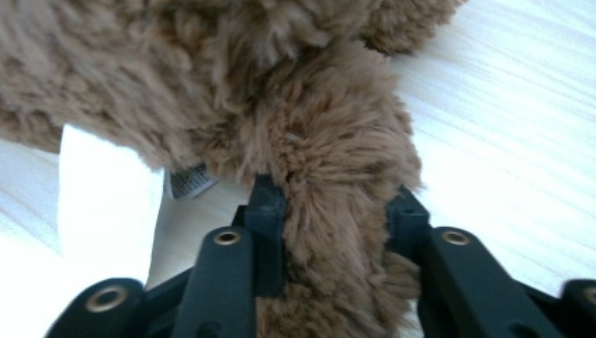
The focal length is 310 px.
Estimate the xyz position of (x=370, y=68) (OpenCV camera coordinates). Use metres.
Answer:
(0.022, -0.030, 0.091)

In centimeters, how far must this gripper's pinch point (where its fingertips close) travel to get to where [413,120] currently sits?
7.6

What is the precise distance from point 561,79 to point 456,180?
9.7cm

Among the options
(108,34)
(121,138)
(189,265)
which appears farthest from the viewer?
(189,265)

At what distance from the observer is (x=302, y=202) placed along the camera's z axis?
79 millimetres

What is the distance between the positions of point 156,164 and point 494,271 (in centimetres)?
9.1

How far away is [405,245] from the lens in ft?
0.254

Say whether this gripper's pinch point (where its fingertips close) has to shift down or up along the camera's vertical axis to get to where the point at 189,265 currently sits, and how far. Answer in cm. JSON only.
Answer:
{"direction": "down", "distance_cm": 3.3}

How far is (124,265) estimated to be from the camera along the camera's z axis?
0.103m

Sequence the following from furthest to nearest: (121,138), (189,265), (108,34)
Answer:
(189,265) > (121,138) > (108,34)

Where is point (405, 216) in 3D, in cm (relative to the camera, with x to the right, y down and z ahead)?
(2.7, 1.2, 7.5)

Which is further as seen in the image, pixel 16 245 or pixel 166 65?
pixel 16 245

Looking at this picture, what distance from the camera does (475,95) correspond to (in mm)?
167

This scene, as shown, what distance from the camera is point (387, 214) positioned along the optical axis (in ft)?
0.257

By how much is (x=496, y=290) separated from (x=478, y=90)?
14.6cm

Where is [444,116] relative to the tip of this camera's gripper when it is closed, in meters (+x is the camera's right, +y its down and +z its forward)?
(0.069, -0.034, 0.048)

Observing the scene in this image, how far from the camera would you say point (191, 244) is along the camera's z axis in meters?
0.131

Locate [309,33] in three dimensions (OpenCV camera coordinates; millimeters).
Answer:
(3, -35, 79)

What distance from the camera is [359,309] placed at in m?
0.074

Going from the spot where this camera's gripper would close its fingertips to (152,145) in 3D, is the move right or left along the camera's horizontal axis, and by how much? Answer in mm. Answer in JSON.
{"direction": "left", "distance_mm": 52}

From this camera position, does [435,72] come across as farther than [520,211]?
Yes

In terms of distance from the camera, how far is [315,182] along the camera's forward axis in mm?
81

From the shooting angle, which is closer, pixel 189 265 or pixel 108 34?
pixel 108 34

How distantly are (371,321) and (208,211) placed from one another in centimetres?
8.7

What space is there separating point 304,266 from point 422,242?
29 millimetres

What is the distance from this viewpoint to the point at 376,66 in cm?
9.2

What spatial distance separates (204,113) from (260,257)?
0.043 metres
